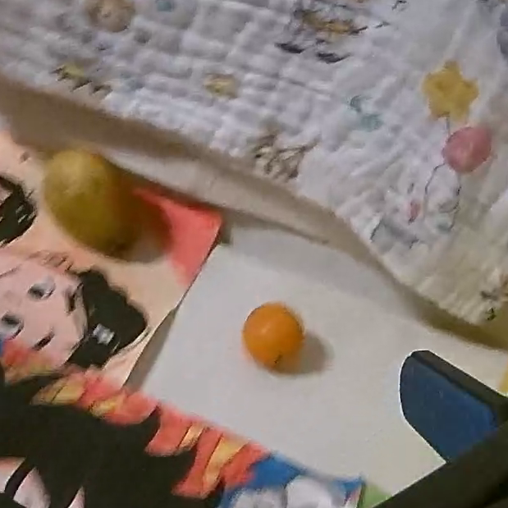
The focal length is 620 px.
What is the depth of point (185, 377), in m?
0.313
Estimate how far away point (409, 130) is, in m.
0.303
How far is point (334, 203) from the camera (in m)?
0.341
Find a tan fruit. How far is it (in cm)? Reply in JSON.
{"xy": [88, 193], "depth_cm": 35.8}
